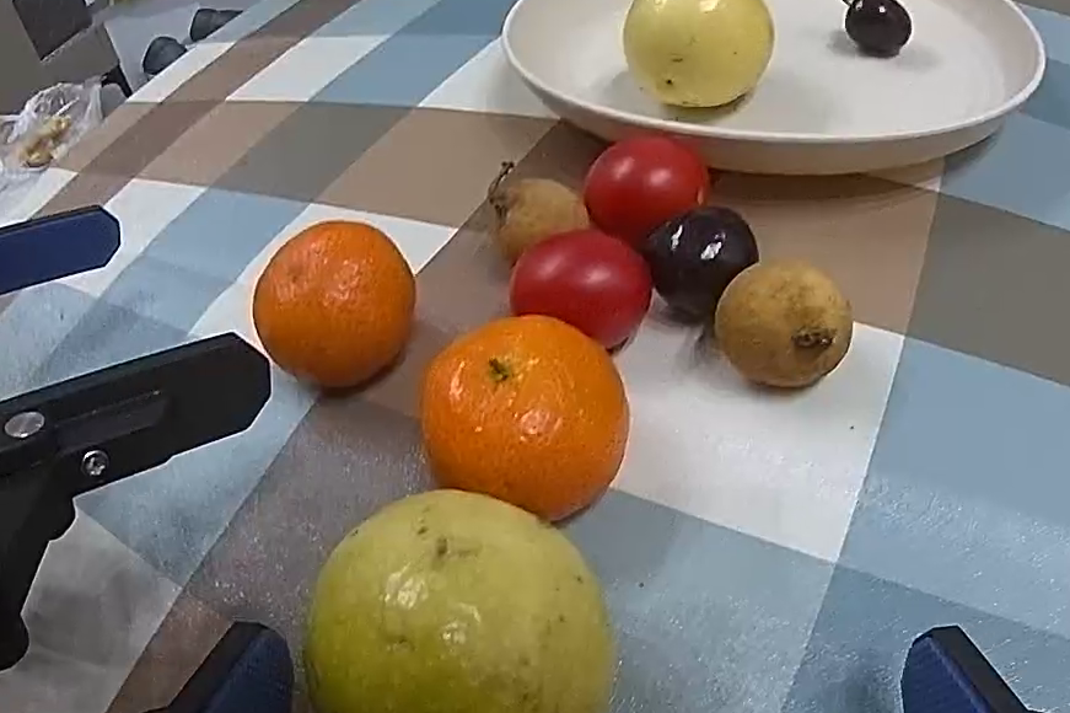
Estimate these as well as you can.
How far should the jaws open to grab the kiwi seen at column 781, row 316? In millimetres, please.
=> Best guess: 29 mm.
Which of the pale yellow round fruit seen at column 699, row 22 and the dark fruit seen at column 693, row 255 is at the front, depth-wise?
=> Closer: the dark fruit
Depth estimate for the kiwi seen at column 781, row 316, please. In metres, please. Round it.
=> Maybe 0.15 m.
